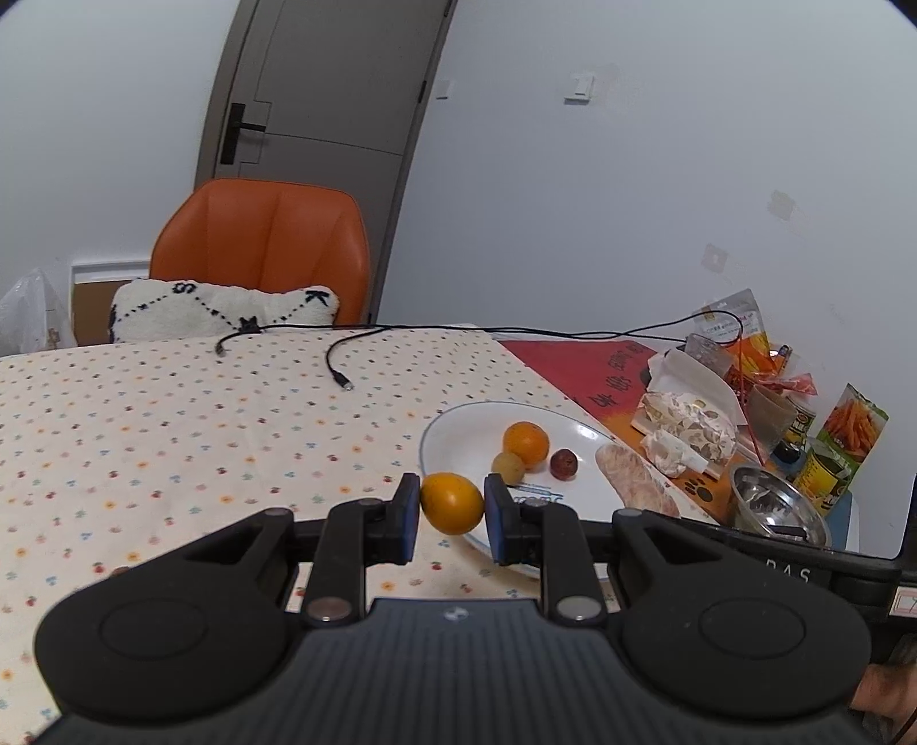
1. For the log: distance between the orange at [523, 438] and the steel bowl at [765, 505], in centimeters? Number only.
31.0
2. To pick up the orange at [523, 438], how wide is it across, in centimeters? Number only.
4.1
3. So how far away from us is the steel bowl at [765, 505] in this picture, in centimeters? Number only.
37.6
